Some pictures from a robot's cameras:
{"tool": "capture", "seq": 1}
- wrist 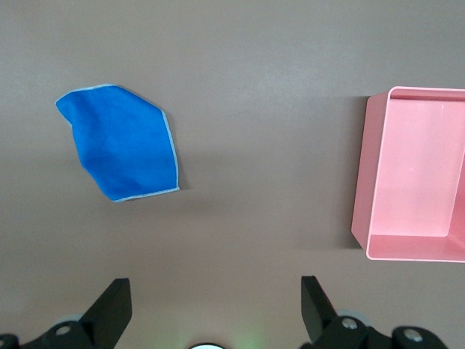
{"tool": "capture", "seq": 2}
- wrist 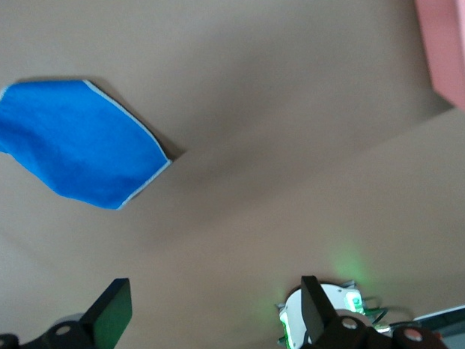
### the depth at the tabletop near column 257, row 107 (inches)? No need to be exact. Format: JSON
{"value_in": 17}

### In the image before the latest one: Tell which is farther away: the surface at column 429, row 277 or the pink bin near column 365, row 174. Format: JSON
{"value": "surface at column 429, row 277"}

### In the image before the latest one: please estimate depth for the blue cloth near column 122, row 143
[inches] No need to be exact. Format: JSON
{"value_in": 24}

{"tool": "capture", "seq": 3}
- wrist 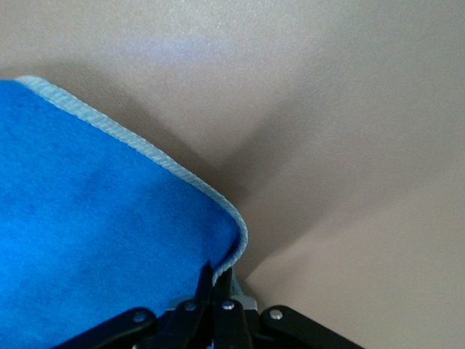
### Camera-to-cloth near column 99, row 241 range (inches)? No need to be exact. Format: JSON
{"value_in": 5}

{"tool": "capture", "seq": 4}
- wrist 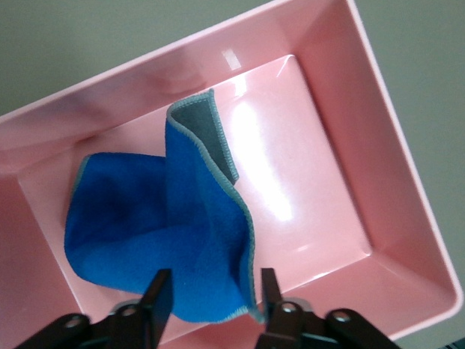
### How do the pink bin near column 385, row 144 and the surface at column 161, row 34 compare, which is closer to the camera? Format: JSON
{"value": "pink bin near column 385, row 144"}

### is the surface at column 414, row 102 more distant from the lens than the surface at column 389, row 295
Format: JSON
{"value": true}

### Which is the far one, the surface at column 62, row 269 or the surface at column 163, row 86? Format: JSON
{"value": "surface at column 62, row 269"}

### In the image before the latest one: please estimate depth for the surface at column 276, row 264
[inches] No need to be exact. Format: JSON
{"value_in": 6}

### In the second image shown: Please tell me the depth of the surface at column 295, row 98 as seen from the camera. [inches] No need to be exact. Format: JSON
{"value_in": 16}

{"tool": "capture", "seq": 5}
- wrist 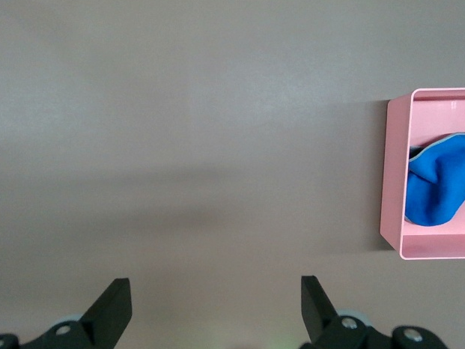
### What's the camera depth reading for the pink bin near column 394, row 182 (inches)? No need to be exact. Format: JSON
{"value_in": 23}

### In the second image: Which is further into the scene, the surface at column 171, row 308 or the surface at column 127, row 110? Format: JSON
{"value": "surface at column 171, row 308"}

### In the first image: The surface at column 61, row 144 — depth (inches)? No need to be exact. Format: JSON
{"value_in": 24}

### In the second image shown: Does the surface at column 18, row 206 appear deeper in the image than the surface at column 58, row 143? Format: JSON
{"value": true}

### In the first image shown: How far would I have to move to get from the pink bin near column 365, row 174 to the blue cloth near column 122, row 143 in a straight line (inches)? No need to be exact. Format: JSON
{"value_in": 20}

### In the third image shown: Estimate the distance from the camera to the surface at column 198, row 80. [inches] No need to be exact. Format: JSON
{"value_in": 5}

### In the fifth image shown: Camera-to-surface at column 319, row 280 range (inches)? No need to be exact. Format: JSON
{"value_in": 26}

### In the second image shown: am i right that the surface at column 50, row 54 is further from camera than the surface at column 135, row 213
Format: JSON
{"value": false}

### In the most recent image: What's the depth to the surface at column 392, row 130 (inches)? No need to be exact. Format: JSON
{"value_in": 23}

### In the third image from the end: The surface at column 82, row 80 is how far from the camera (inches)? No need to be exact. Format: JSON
{"value_in": 5}

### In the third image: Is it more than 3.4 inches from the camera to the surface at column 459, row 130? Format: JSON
{"value": true}

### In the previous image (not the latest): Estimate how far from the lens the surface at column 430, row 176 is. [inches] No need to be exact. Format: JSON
{"value_in": 12}

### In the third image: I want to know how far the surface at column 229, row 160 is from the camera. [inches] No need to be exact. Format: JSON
{"value_in": 5}

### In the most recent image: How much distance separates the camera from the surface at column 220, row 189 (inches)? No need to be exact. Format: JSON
{"value_in": 25}

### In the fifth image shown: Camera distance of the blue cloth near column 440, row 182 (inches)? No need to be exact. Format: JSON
{"value_in": 24}

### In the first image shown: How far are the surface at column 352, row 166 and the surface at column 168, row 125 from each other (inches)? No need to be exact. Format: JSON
{"value_in": 16}

